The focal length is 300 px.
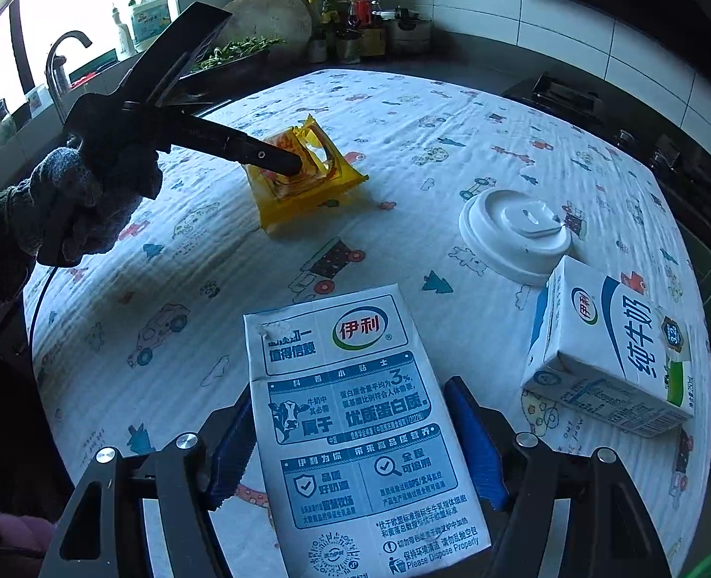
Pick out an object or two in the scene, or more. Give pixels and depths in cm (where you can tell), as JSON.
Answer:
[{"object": "wrapper", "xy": [305, 185], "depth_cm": 21.2}, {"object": "white cup lid", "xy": [514, 231], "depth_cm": 18.2}, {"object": "sink tap", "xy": [50, 69]}]

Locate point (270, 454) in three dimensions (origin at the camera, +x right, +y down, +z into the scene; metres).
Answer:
(-0.026, 0.051, 0.081)

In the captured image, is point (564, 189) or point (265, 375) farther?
point (564, 189)

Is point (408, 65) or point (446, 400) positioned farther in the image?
point (408, 65)

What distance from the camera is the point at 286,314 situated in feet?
0.37

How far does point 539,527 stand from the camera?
3.8cm

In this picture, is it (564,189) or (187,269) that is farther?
(564,189)

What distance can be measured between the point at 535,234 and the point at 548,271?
0.03 metres

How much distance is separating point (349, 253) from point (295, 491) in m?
0.15

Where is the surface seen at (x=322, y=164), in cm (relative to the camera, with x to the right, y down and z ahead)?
(-2.5, -9.5, 21.7)

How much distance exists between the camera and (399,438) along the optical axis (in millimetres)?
85

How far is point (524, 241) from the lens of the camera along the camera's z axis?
176mm

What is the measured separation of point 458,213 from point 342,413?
18.0 centimetres

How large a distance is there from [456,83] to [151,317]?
72.4 cm

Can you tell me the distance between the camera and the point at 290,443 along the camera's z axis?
8.3 centimetres

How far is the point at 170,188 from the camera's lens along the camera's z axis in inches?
10.96

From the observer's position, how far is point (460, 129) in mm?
327

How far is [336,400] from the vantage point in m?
0.09
